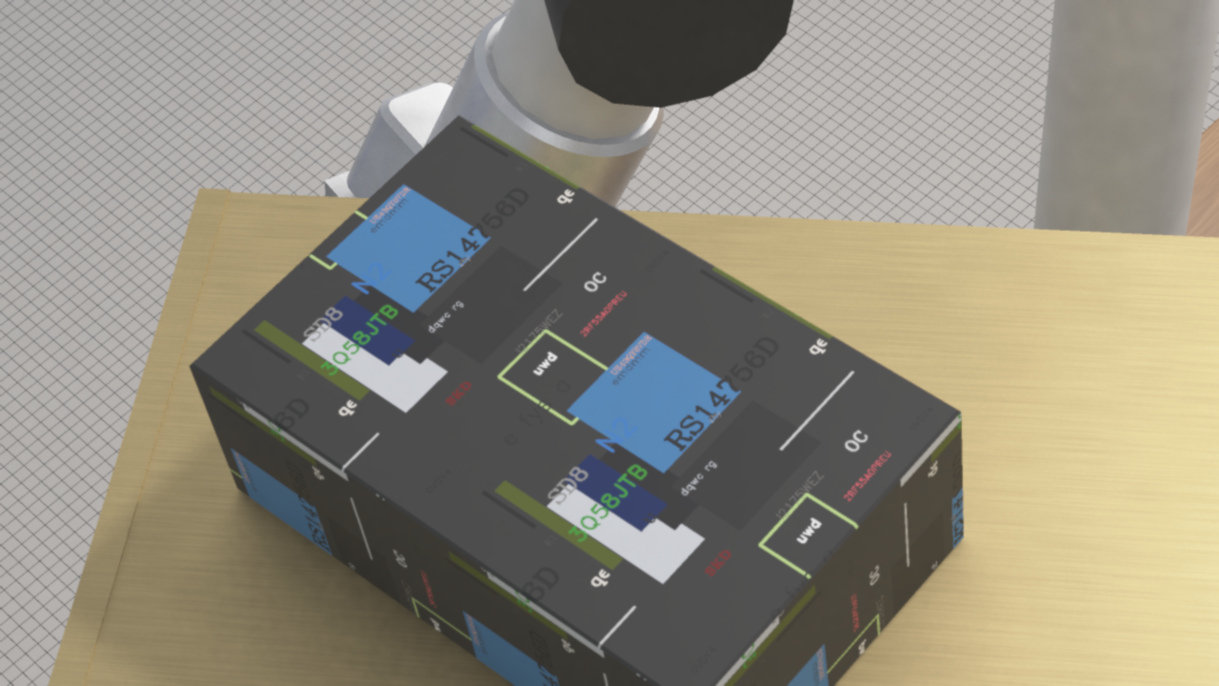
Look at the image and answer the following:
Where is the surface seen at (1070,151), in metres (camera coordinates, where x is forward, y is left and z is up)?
(1.070, -0.178, 0.074)

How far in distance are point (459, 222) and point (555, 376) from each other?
5.6cm

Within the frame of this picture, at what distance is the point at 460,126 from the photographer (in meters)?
0.713

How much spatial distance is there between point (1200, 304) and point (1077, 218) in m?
0.376

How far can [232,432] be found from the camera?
2.264 ft

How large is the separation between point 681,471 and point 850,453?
3.9 centimetres

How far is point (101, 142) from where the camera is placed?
9.042 feet

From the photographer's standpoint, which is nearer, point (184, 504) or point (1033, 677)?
point (1033, 677)

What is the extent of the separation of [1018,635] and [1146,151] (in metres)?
0.424

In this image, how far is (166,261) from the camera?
265.4 centimetres

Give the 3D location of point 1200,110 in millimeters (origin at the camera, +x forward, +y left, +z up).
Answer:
(1056, -225, 89)

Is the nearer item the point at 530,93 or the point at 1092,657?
the point at 1092,657

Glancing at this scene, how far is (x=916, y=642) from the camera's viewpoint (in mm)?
672

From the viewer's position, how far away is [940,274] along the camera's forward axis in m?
0.738

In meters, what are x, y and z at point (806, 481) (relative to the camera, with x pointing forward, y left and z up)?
(0.636, -0.045, -0.032)

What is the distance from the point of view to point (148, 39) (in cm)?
283.4

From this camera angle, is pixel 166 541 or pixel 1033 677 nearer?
pixel 1033 677

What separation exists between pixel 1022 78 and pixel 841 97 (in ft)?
0.572

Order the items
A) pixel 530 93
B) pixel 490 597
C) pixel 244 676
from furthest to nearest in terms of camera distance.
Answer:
pixel 530 93 → pixel 244 676 → pixel 490 597

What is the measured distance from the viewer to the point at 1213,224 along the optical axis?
1595 mm

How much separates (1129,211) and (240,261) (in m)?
0.440

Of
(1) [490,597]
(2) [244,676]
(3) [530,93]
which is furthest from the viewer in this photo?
(3) [530,93]

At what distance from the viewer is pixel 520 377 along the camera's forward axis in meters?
0.663
